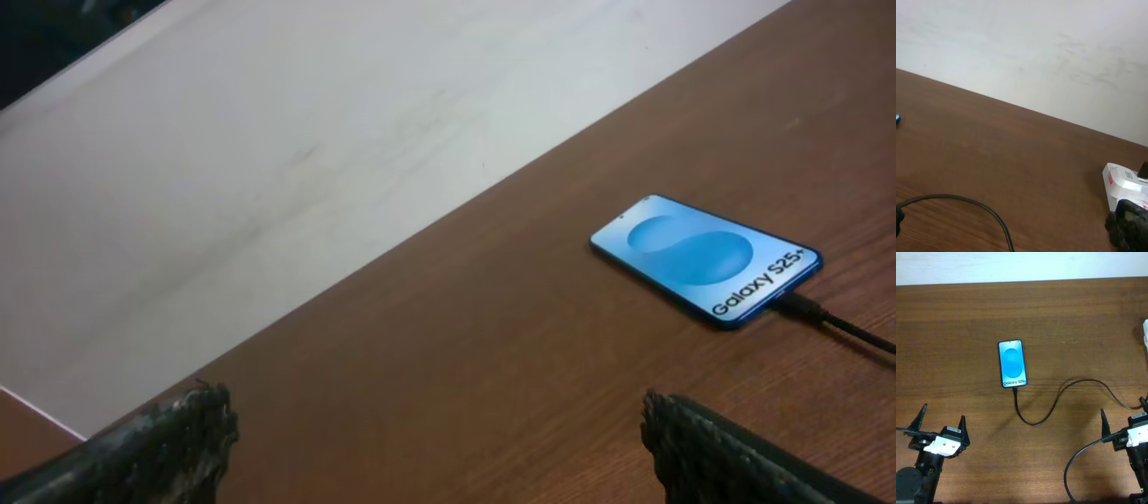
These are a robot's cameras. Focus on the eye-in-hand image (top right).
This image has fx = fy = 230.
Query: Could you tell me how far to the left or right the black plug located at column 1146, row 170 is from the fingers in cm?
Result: 21.3 cm to the right
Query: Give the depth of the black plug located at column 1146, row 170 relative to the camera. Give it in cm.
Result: 34.8 cm
